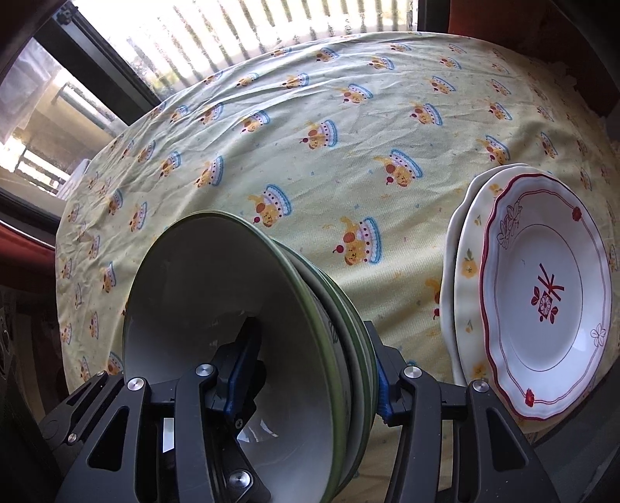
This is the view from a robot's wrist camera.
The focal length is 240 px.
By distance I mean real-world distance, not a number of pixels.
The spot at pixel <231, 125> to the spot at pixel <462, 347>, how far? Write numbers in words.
thirty centimetres
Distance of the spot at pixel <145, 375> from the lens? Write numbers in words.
ten centimetres
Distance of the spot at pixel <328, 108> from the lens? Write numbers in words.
twenty-one centimetres
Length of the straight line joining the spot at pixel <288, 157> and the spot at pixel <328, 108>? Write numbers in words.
eight centimetres
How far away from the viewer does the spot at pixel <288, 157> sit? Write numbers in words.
twenty-one centimetres
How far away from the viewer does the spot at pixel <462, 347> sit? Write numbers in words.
eleven centimetres
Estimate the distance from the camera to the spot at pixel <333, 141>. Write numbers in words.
twenty centimetres
